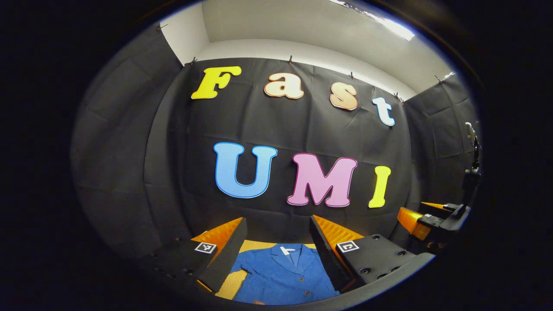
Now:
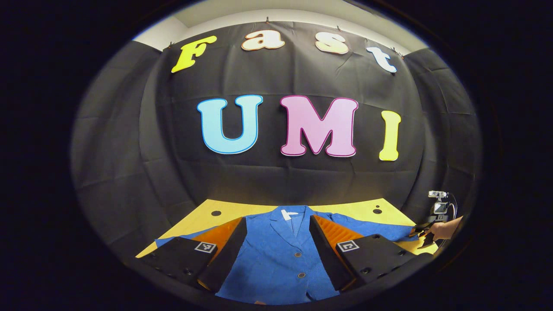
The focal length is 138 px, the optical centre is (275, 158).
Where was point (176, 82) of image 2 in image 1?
[194, 112]
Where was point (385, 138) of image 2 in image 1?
[375, 190]
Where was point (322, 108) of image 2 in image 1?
[327, 166]
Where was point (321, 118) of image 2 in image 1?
[325, 175]
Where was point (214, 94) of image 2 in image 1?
[232, 138]
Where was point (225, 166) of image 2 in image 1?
[232, 207]
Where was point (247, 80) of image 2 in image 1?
[265, 130]
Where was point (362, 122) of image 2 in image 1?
[358, 178]
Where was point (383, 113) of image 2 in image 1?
[377, 168]
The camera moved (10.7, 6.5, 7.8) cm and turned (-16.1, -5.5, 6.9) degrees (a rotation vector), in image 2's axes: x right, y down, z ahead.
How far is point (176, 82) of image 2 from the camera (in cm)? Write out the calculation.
In image 1: (194, 112)
Lens distortion: too large to triangulate
Estimated depth ~ 49.8 cm
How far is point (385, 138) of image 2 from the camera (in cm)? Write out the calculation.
In image 1: (375, 190)
Lens distortion: too large to triangulate
Estimated depth ~ 50.3 cm
